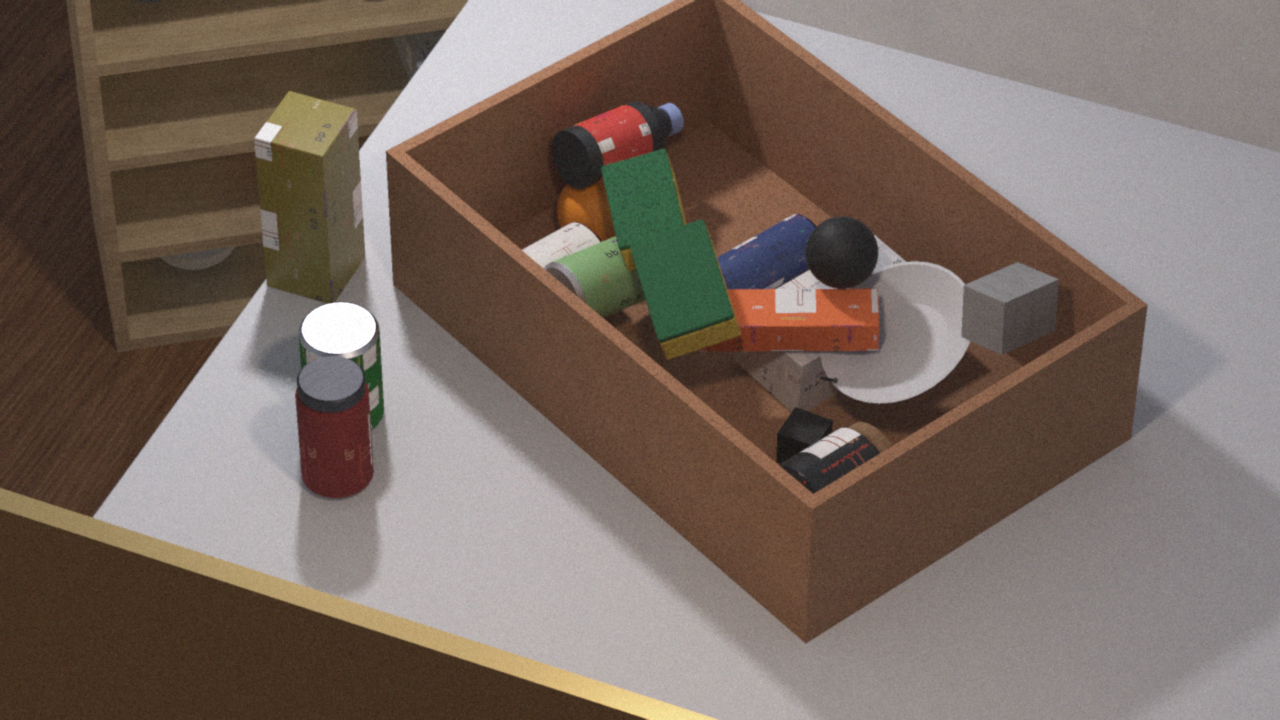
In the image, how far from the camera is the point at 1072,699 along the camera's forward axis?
3472 mm

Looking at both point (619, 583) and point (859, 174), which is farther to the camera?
point (859, 174)

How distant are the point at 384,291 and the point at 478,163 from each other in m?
0.155

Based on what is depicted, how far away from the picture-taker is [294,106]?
374.9cm

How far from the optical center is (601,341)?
3564mm

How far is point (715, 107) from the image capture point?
13.113 ft

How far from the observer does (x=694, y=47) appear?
154.93 inches

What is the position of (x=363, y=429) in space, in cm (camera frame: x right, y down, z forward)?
(-24.8, 6.2, 359.7)

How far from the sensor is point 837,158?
12.664ft

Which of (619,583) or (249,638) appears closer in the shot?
(249,638)

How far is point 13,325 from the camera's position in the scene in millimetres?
5135

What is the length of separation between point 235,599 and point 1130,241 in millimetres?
1167

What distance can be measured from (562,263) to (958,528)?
446mm

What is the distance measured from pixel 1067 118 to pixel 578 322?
0.692 metres

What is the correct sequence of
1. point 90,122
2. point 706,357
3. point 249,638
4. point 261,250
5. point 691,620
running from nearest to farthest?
1. point 249,638
2. point 691,620
3. point 706,357
4. point 90,122
5. point 261,250

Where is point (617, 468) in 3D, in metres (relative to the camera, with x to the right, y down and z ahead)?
(-0.020, 0.099, 3.652)

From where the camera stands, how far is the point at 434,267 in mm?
3762

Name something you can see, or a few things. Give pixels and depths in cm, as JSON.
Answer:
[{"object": "box", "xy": [803, 320], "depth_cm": 364.9}, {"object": "block", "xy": [1009, 308], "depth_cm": 356.5}]
